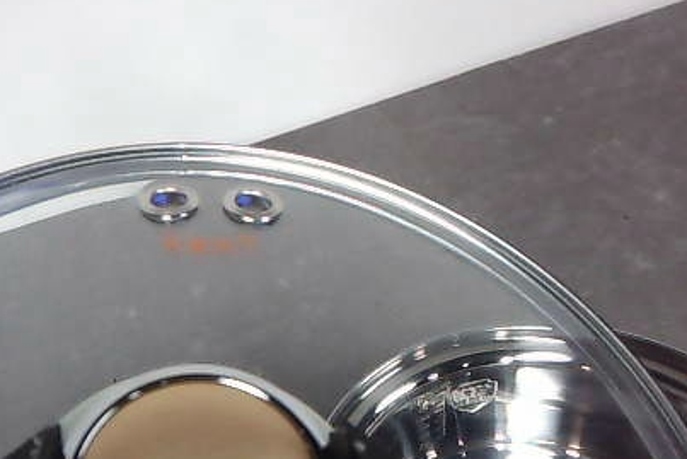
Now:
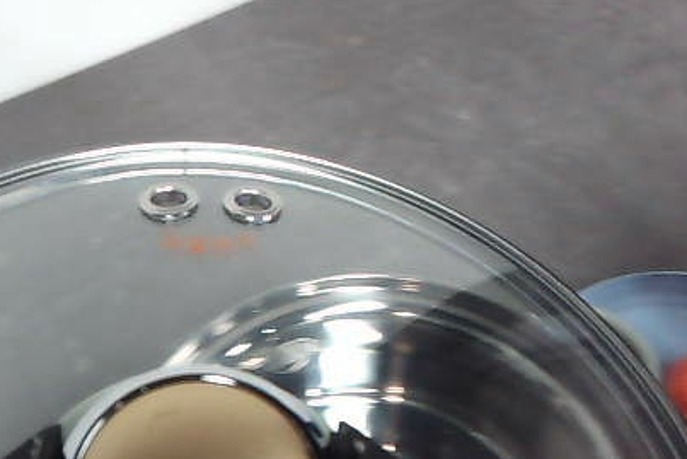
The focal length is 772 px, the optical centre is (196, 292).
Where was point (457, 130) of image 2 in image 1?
[653, 210]
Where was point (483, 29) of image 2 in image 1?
[683, 116]
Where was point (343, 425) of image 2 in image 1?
moved
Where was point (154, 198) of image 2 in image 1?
moved
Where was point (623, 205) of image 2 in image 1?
out of view
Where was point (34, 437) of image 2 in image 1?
on the gripper
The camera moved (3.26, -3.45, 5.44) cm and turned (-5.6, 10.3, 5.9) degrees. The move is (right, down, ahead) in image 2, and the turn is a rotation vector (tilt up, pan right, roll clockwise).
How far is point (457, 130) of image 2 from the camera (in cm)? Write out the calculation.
Same point in image 1: (653, 210)
Lens distortion: small
With the camera's turn undone = (653, 210) rotated by (5.6, -10.3, -5.9) degrees = (475, 106)
Shift in y = 106 − 130 = -24 px
Pixels from centre = 106 − 292 = -186 px
Depth = (focal length × move down − pixels from centre × move ahead) ÷ shift = (772 × (-3.45) − (-186) × 5.44) ÷ (-24) = (-2663.4 − (-1011.84)) ÷ (-24) = -1651.56 ÷ (-24) = 68.8 cm
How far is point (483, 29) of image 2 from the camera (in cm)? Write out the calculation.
Same point in image 1: (683, 116)
Lens distortion: small
With the camera's turn undone = (683, 116) rotated by (5.6, -10.3, -5.9) degrees = (495, 14)
Shift in y = 14 − 29 = -15 px
Pixels from centre = 14 − 292 = -278 px
Depth = (focal length × move down − pixels from centre × move ahead) ÷ shift = (772 × (-3.45) − (-278) × 5.44) ÷ (-15) = (-2663.4 − (-1512.32)) ÷ (-15) = -1151.08 ÷ (-15) = 76.7 cm
